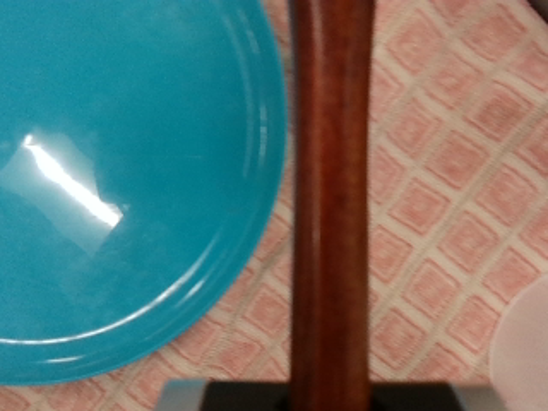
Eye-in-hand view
- Depth of the surface at (447, 209) from the viewer? Measure in cm.
- 19.5 cm
- Estimate the camera's range to the surface at (232, 185). Measure in cm.
- 18.7 cm
- What is the distance between the camera and the surface at (107, 112)? Measure in cm.
- 18.2 cm
